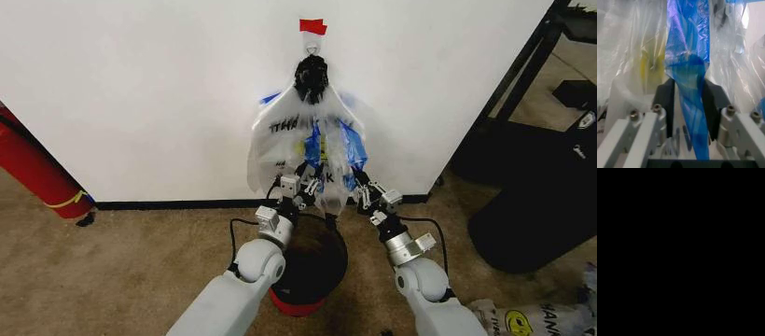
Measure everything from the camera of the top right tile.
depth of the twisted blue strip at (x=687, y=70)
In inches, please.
Somewhere near 4.5 inches.
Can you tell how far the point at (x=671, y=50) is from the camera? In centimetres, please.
Roughly 11.7 centimetres.
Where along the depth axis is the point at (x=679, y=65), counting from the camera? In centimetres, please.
Roughly 11.5 centimetres from the viewpoint.
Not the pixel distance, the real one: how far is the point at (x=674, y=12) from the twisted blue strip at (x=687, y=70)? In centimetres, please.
4.7 centimetres
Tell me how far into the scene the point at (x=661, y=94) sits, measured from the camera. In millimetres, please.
About 105 millimetres.
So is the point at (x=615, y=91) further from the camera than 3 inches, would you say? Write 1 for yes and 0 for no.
1
